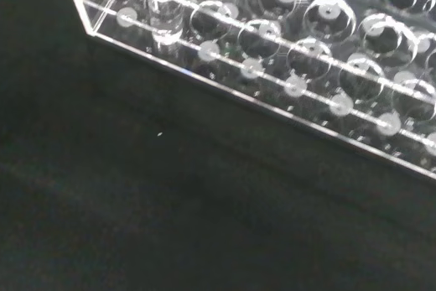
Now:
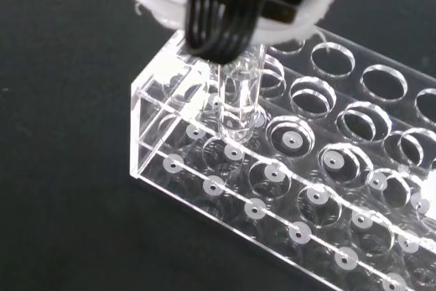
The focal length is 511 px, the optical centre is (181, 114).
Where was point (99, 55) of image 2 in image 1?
out of view
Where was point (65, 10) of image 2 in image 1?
out of view
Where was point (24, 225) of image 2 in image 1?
[0, 57]
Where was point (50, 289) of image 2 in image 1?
[26, 110]
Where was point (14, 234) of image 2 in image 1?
out of view
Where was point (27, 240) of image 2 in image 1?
[3, 70]
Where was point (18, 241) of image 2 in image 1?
out of view
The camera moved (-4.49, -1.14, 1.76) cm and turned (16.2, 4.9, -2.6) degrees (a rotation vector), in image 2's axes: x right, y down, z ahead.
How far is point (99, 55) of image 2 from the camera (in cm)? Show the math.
Same point in image 1: out of view, so can't triangulate
Depth by eye ≈ 30.9 cm
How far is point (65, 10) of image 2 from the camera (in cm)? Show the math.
Same point in image 1: out of view, so can't triangulate
Depth by eye ≈ 32.9 cm
